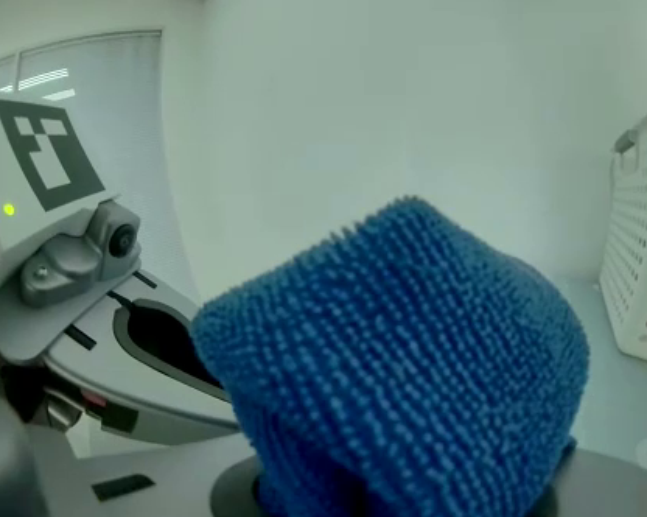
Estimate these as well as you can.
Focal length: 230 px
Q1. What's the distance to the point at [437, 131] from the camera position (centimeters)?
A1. 42.0

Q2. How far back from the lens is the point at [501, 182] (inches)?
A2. 13.5

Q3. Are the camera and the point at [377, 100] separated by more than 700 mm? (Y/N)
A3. N

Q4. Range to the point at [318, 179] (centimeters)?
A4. 56.0

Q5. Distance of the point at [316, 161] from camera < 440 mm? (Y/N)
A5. N

